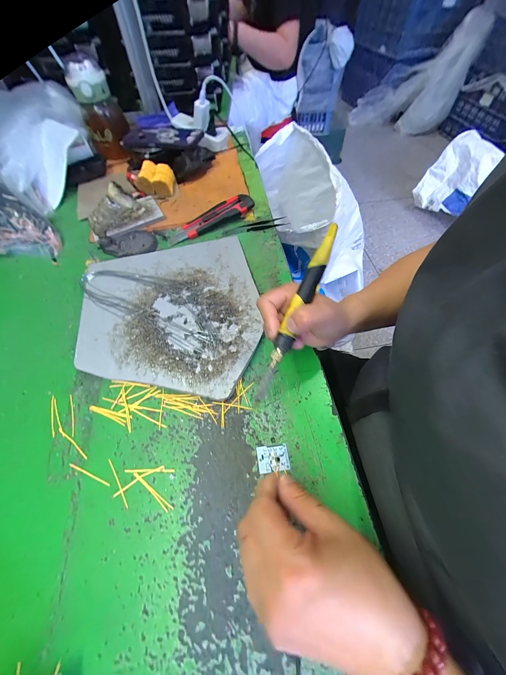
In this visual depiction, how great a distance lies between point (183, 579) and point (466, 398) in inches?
10.42

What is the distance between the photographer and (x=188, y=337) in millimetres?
325

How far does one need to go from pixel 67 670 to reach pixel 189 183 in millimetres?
680

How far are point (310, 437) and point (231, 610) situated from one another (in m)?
0.154

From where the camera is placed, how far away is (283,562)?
0.136 m

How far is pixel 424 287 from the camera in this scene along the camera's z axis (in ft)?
0.753

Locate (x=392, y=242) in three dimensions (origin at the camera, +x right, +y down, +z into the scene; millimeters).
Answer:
(873, -595, 1530)

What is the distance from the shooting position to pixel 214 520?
0.231m

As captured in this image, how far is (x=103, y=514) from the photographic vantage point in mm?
237

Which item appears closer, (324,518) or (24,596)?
(324,518)

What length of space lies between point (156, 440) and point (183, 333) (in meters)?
0.133

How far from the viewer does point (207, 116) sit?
593 mm

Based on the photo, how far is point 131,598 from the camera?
205 millimetres

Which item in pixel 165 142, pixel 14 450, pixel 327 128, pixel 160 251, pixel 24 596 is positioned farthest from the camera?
pixel 327 128

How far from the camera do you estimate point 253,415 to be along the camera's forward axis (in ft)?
0.919

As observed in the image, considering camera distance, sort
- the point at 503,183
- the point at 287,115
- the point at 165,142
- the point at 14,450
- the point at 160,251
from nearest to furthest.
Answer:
the point at 503,183
the point at 14,450
the point at 160,251
the point at 165,142
the point at 287,115

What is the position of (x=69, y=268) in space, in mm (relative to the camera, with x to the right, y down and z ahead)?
(-313, -118, 416)

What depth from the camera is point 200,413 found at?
0.282 m

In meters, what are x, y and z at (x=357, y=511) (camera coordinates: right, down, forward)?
(0.098, 0.164, 0.231)

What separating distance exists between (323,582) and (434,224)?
205.9 cm

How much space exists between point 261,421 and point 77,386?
0.235 metres

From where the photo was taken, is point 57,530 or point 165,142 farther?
point 165,142

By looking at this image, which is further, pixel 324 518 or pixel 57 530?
pixel 57 530
